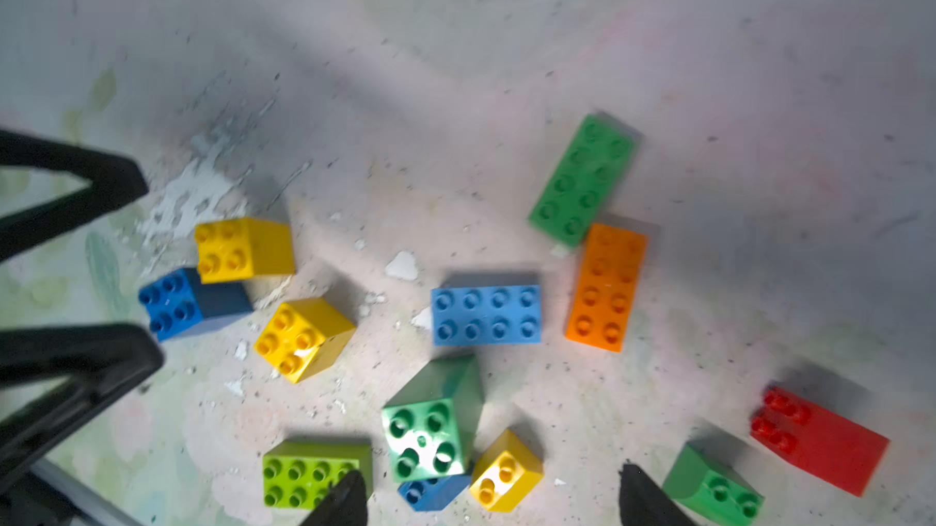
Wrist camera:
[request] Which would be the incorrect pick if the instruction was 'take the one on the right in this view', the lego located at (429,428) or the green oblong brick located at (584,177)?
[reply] the lego
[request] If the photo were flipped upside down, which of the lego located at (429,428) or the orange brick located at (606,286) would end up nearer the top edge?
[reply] the lego
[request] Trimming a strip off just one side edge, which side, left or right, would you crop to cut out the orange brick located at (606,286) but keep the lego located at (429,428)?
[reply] right
